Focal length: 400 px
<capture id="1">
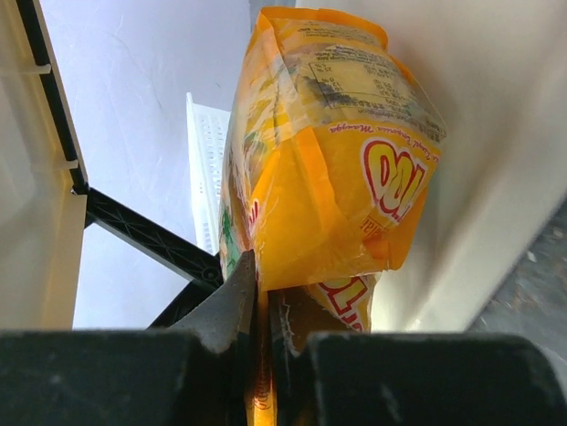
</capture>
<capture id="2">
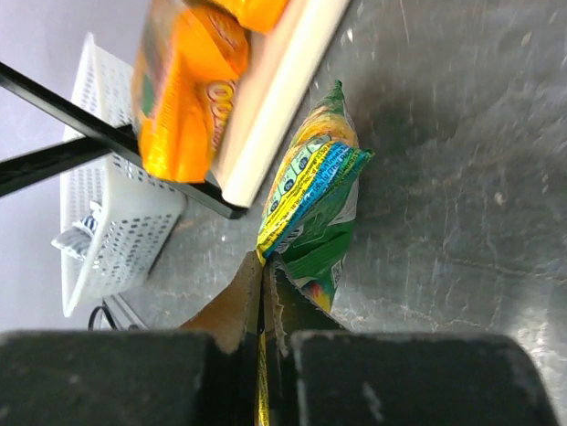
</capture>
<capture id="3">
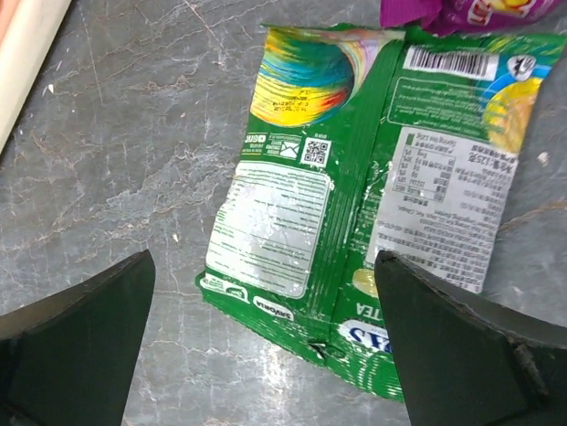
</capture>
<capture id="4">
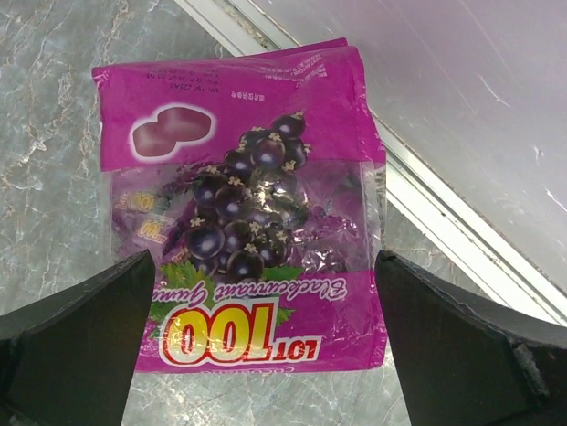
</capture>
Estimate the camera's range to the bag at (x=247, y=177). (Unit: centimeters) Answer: 17.1
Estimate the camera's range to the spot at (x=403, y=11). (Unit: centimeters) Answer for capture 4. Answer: 22.7
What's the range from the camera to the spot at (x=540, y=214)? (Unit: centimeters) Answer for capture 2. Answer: 17.5
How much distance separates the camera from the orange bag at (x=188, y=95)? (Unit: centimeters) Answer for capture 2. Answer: 31.9
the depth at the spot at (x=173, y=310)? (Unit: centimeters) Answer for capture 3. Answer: 23.1
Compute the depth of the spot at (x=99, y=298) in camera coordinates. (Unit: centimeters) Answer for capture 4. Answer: 9.9
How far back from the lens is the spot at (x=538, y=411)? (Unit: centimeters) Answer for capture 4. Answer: 6.3
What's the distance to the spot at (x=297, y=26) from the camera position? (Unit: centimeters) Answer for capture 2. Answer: 28.4
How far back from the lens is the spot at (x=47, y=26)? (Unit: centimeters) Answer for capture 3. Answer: 27.0
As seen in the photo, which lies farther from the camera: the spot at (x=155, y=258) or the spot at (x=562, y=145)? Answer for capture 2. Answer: spot at (x=155, y=258)
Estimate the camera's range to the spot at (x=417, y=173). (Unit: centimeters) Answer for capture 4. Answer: 24.8
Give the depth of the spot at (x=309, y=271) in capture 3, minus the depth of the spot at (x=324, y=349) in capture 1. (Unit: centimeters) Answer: 14.6
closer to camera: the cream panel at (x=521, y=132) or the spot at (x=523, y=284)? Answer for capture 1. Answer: cream panel at (x=521, y=132)
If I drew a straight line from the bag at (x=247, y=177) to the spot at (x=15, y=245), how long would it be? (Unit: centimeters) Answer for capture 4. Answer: 17.7
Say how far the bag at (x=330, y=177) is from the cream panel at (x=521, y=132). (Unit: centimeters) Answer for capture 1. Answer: 7.0
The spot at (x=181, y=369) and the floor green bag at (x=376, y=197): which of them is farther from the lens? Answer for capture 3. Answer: spot at (x=181, y=369)
